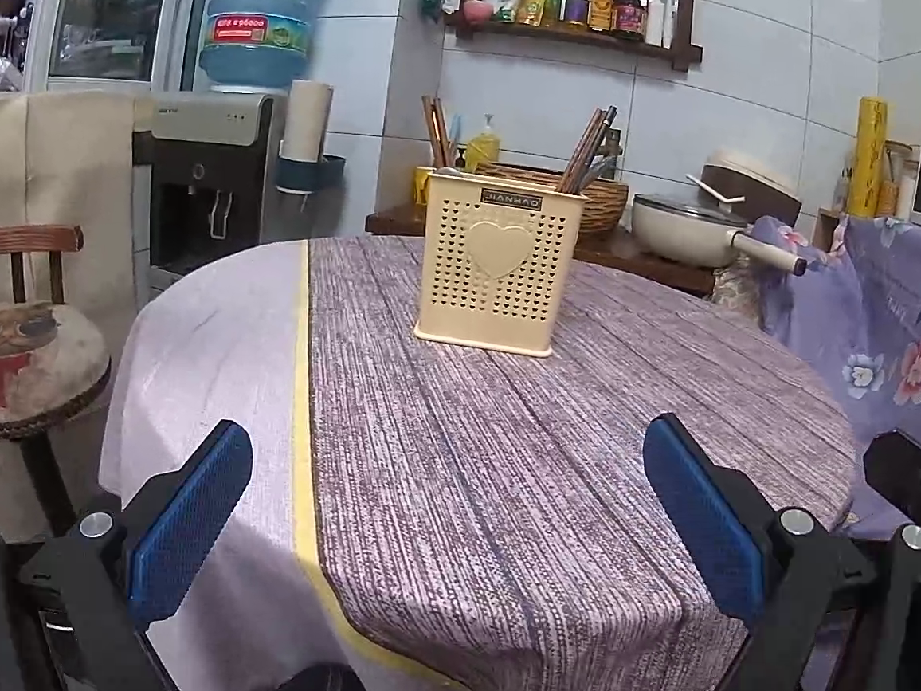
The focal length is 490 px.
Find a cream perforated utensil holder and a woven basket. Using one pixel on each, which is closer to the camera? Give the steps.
Cream perforated utensil holder: pixel (496, 237), depth ≈ 42.7 cm
Woven basket: pixel (607, 198), depth ≈ 104.9 cm
Comparison: 42.7 < 104.9
Closer to the camera: cream perforated utensil holder
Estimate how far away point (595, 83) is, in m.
1.33
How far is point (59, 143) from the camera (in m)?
0.71
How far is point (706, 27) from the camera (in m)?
1.20
